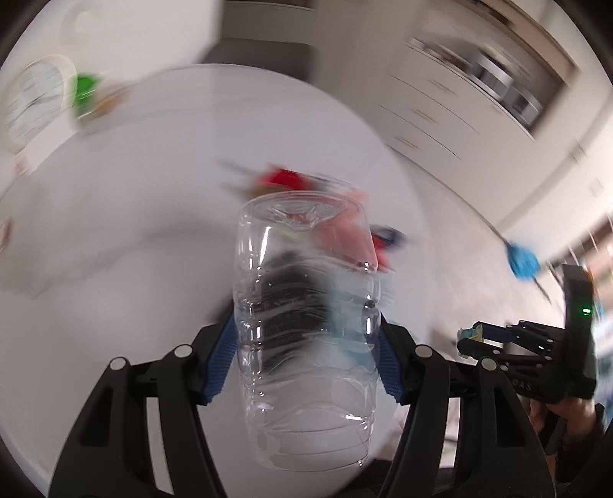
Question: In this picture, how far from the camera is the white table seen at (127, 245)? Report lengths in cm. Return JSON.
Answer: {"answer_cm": 26.5}

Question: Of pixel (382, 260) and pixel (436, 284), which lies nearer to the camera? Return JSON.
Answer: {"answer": "pixel (382, 260)"}

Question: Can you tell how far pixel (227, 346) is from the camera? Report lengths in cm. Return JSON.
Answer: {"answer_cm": 9.3}

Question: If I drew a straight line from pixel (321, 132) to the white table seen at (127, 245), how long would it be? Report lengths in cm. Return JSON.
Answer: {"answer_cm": 43.6}

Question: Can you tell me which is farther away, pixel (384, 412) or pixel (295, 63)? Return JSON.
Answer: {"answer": "pixel (295, 63)"}

